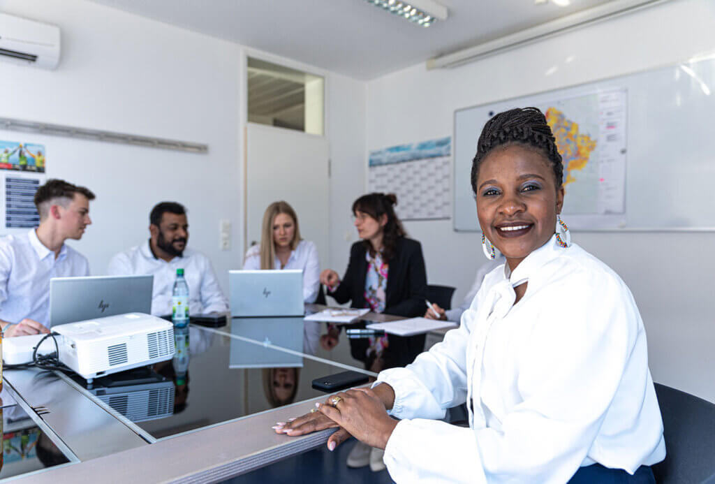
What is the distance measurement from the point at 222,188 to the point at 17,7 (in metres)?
1.76

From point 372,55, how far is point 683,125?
249 centimetres

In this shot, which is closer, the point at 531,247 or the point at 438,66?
the point at 531,247

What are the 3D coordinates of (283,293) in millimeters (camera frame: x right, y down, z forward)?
(-369, 259, 2434)

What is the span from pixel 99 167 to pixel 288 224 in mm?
1382

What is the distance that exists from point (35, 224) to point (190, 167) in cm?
115

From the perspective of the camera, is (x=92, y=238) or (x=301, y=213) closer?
(x=92, y=238)

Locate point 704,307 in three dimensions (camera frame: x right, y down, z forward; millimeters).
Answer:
(2093, 396, 2936)

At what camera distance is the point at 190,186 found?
388 cm

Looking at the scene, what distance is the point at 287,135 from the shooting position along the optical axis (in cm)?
446

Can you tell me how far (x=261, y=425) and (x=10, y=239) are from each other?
2319mm

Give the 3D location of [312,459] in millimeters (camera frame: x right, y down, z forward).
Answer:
(-139, 672, 1500)

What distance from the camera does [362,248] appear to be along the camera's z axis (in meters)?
3.29

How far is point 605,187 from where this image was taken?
3.36 meters

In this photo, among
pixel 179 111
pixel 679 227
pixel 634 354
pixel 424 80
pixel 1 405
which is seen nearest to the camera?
pixel 634 354

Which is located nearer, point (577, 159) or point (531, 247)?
point (531, 247)

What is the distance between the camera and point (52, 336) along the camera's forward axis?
147 centimetres

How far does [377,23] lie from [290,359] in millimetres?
2912

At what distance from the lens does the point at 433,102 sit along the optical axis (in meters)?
4.45

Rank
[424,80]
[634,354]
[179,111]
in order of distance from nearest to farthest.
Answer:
[634,354], [179,111], [424,80]

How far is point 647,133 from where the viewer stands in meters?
3.16

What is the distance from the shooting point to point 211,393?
124 cm

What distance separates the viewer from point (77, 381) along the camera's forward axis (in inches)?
52.3
